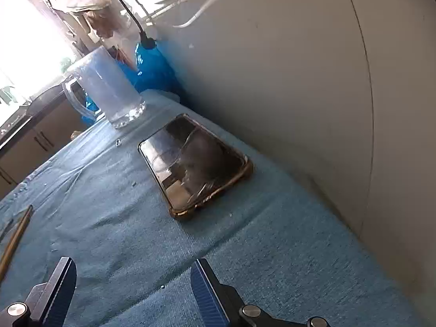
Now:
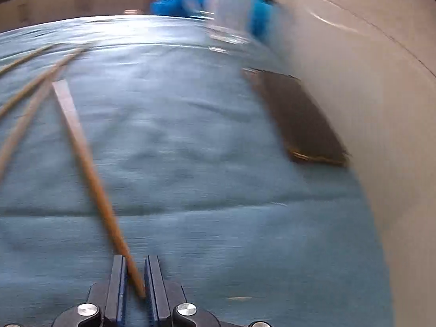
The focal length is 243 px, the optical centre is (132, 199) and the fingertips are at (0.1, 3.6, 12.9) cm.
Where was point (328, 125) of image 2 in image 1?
[217, 141]
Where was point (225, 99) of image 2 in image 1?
[119, 200]
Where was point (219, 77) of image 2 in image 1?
[116, 178]
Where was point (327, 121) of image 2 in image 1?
[217, 137]
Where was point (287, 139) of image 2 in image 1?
[170, 204]
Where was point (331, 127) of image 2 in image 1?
[223, 139]
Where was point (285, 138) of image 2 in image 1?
[168, 204]
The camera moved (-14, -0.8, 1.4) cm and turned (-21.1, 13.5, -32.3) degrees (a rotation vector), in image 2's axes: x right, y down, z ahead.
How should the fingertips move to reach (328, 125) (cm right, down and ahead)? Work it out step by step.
In image 1: (217, 141)
Lens distortion: too large to triangulate
Depth ≈ 18.9 cm
Right of the camera ≈ 21.1 cm
Down from the camera ≈ -8.0 cm
From the fingertips = (right, down, depth) - fingertips = (21.1, -8.0, 18.9) - (0.1, 3.6, 12.9) = (21.0, -11.6, 6.0) cm
Between the fingers? no
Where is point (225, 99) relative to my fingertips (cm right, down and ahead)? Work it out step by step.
In image 1: (119, 200)
Lens distortion: too large to triangulate
Depth ≈ 22.3 cm
Right of the camera ≈ 9.6 cm
Down from the camera ≈ -10.4 cm
From the fingertips = (right, down, depth) - fingertips = (9.6, -10.4, 22.3) - (0.1, 3.6, 12.9) = (9.5, -14.0, 9.4) cm
Between the fingers? no
